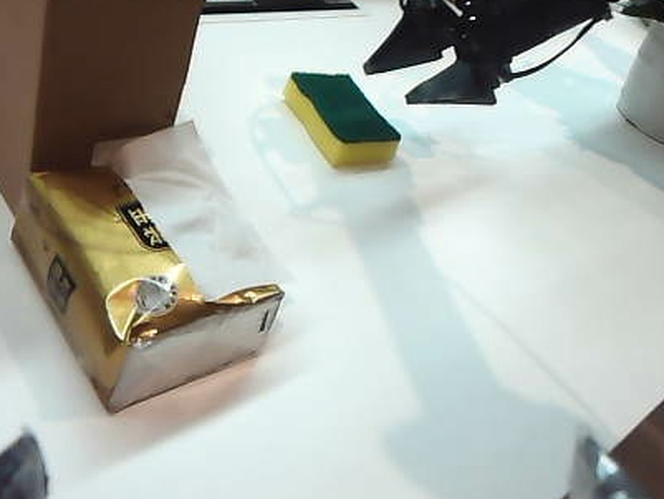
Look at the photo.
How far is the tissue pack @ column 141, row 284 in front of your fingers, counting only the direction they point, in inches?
9.9 inches
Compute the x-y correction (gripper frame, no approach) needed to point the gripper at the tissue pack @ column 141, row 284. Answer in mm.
left 119 millimeters; down 171 millimeters
